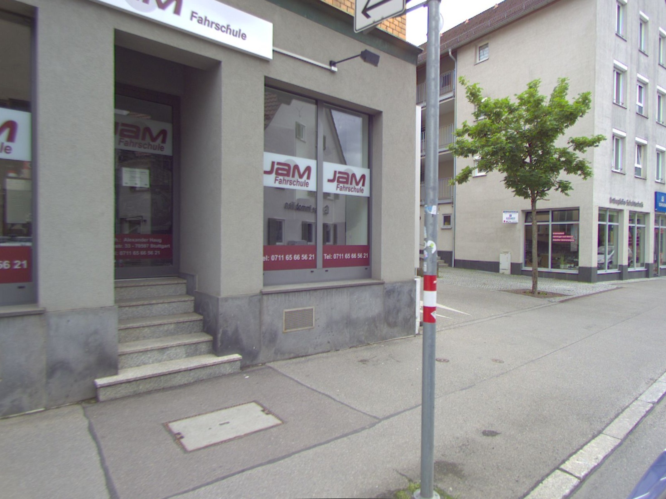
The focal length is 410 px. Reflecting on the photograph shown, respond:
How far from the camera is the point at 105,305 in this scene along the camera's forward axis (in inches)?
150

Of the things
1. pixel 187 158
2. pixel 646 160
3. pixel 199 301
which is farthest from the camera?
pixel 646 160

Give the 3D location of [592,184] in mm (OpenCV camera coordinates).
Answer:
(10016, -2422, 15572)

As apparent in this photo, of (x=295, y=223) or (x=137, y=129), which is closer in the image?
(x=137, y=129)

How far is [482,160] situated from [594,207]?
6.52 m

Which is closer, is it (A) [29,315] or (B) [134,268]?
(A) [29,315]

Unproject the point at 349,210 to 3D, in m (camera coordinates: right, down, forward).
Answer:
(0.26, -0.61, 6.62)

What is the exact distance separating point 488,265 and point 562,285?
5.85 meters

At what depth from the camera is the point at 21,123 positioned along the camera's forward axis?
3.57 m

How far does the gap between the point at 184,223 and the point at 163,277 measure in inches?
27.7

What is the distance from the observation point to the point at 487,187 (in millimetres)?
19578

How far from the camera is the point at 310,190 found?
545 cm

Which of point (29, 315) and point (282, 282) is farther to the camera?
point (282, 282)

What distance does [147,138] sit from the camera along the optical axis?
521 centimetres

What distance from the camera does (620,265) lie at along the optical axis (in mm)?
17230

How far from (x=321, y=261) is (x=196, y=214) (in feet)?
5.52

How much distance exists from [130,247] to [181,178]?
1.05 m

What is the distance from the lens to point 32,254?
3629 mm

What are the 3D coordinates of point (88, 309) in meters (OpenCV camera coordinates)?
(-2.15, 0.51, 3.72)

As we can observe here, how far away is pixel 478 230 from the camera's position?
20070 millimetres

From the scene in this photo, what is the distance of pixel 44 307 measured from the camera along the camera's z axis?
349 centimetres

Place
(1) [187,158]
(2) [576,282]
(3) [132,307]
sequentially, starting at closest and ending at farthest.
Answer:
(3) [132,307] < (1) [187,158] < (2) [576,282]

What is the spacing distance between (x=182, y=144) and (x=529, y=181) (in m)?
9.76
